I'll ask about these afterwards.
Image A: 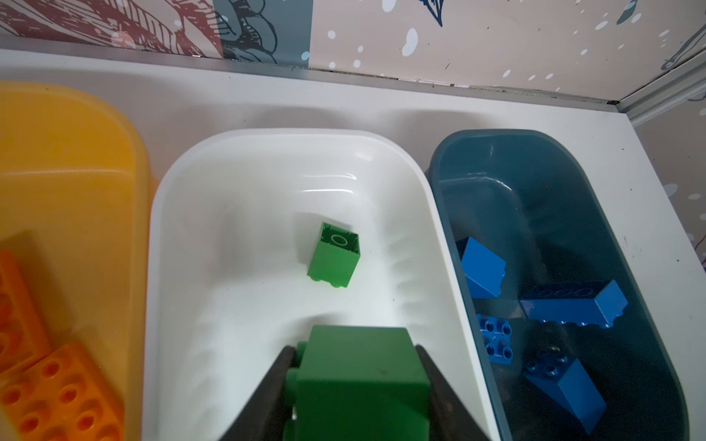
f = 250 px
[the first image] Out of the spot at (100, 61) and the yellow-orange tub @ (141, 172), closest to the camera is the yellow-orange tub @ (141, 172).
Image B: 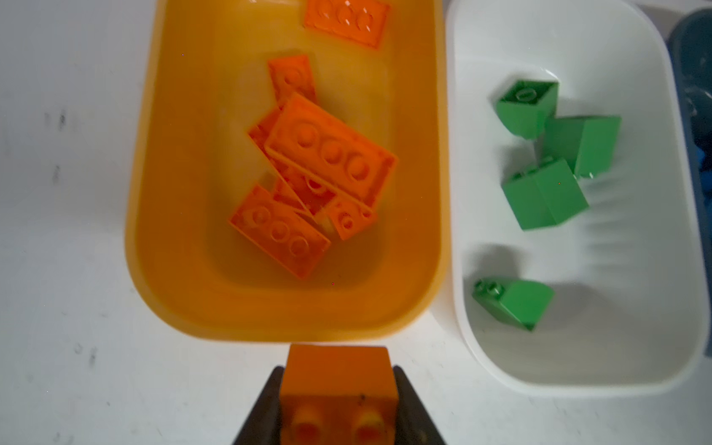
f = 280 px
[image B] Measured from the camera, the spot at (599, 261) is 23.9 cm away.
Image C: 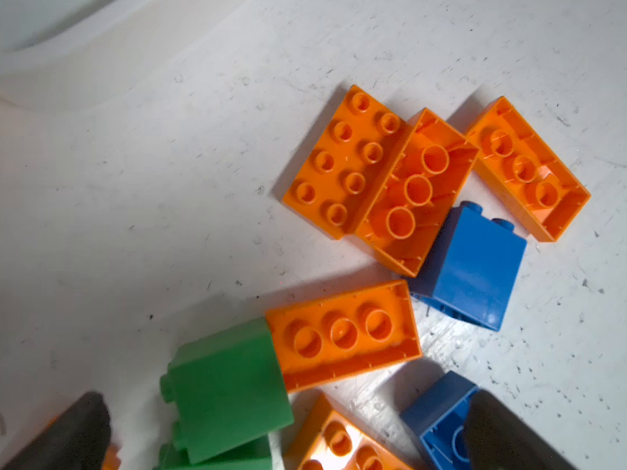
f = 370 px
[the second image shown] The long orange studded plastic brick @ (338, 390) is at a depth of 7.7 cm.
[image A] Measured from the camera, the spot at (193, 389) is 13.2 cm away.
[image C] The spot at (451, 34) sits 19.7 cm from the camera.
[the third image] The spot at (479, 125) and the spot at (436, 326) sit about 9.3 cm from each other.
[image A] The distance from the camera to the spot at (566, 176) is 23.1 cm.
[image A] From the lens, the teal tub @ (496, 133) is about 20.9 cm away.
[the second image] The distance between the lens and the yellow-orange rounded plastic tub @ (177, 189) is 16.4 cm.
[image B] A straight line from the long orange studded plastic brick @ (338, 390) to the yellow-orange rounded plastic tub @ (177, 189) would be 14.7 cm long.
